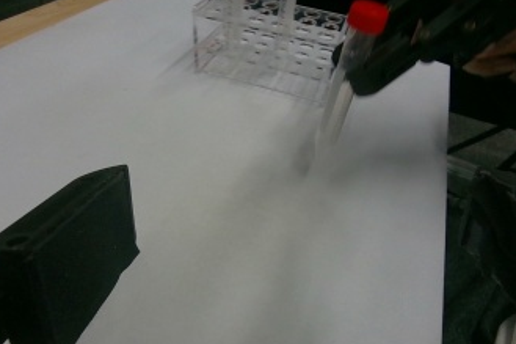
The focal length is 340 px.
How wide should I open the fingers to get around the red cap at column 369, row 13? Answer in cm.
It measures about 2.1 cm.
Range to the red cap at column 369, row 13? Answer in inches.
Around 7.2 in.
